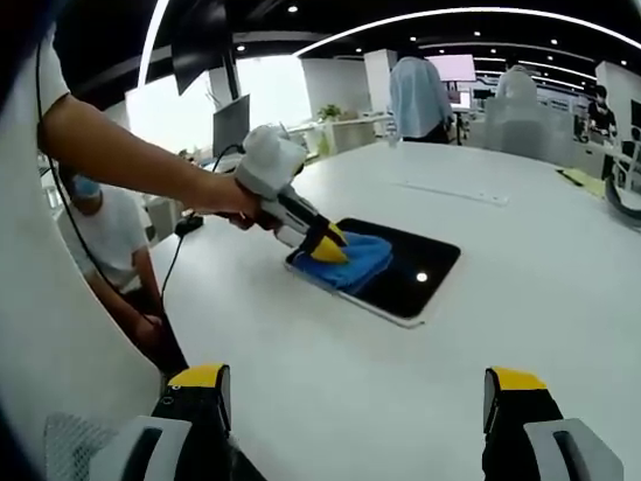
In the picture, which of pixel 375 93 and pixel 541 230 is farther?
pixel 375 93

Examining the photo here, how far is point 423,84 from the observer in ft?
5.480

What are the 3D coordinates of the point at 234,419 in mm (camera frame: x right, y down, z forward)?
(-85, 162, 173)

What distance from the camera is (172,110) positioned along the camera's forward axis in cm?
343.2

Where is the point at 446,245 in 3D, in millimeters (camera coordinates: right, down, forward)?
(182, 6, 325)

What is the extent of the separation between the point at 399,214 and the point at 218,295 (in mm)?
349

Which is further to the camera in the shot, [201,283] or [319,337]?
[201,283]

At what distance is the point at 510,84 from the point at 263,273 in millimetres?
1302

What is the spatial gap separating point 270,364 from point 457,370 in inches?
7.16

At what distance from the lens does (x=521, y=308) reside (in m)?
0.201

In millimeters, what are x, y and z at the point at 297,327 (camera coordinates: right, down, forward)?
(-27, 97, 264)

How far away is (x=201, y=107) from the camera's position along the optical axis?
3755mm

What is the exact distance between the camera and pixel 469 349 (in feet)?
0.609

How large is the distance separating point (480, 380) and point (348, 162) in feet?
2.767

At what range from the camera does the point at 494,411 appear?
0.191 ft

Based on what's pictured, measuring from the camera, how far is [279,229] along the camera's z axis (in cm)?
30.0

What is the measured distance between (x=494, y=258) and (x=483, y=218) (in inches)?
5.04

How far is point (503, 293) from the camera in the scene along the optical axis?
0.750 ft

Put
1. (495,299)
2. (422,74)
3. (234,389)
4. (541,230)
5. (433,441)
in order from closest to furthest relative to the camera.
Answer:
(433,441), (234,389), (495,299), (541,230), (422,74)

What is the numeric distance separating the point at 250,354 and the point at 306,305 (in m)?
0.091

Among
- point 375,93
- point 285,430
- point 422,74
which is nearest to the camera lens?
point 285,430

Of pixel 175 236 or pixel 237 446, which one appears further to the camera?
pixel 175 236

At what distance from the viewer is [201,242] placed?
1.775 ft
